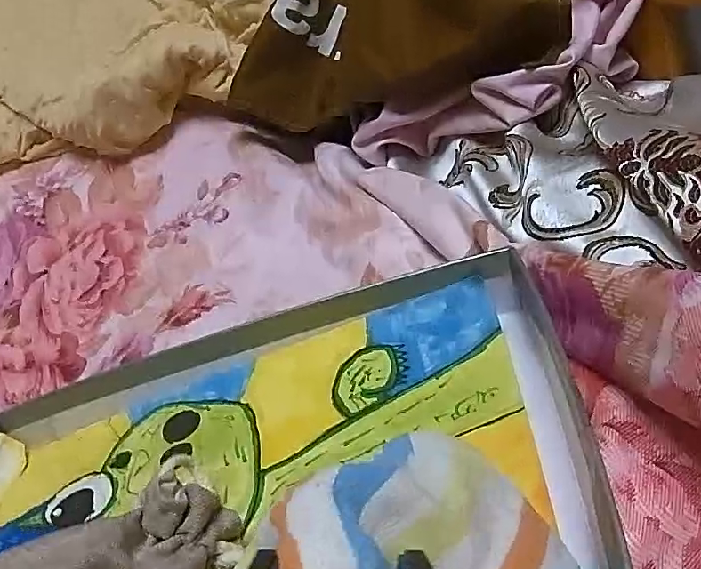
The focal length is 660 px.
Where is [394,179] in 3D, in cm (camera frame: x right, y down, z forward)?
(3.0, -7.3, 45.3)

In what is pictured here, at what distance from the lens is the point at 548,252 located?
0.317 m

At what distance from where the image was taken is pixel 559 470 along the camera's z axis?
231mm

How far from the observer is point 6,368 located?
0.513m

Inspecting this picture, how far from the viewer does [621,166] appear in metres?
0.298

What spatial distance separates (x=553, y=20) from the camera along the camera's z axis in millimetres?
383

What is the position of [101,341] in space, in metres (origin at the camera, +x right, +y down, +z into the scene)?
(-0.201, 0.042, 0.507)

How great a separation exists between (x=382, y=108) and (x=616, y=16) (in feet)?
0.633

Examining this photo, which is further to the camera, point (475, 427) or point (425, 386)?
point (425, 386)

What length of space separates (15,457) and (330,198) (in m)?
0.291

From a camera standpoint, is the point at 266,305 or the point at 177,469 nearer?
the point at 177,469

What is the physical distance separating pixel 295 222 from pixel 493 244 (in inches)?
7.83

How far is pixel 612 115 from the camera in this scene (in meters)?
0.340

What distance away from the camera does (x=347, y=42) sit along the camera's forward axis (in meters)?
0.509

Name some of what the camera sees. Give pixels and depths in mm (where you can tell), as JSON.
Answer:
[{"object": "tray", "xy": [551, 359], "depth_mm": 260}, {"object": "floral bed cover", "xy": [44, 288], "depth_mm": 556}, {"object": "striped soft toy", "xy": [417, 510]}, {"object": "grey pouch", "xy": [115, 555]}]

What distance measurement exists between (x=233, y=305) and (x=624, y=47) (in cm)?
33.6

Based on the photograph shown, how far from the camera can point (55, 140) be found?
65.8 cm

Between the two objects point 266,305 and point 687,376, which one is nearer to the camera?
point 687,376
